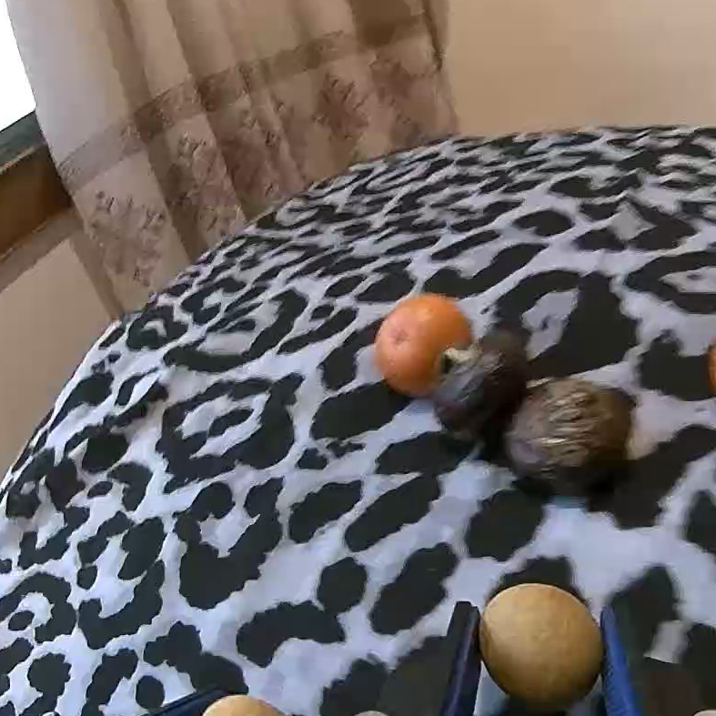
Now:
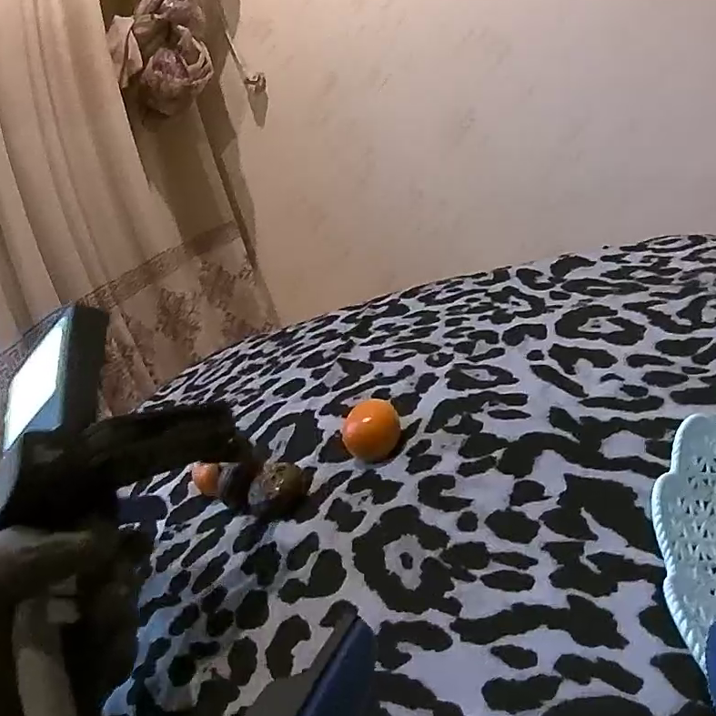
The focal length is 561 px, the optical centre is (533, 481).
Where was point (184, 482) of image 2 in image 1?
[350, 346]
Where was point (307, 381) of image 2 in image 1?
[576, 219]
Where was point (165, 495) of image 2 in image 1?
[311, 365]
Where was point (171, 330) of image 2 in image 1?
[331, 122]
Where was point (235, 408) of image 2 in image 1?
[443, 235]
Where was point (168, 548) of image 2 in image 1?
[317, 487]
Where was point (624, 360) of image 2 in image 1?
out of view
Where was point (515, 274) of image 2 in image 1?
out of view
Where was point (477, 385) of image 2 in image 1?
out of view
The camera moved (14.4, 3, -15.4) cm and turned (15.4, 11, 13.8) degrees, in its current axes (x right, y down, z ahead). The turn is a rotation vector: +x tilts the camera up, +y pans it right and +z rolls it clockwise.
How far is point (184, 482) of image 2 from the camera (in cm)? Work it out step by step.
Match in image 1: (350, 346)
Lens distortion: too large to triangulate
Estimated depth ≈ 38.9 cm
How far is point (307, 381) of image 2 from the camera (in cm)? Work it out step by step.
Match in image 1: (576, 219)
Lens distortion: too large to triangulate
Estimated depth ≈ 47.1 cm
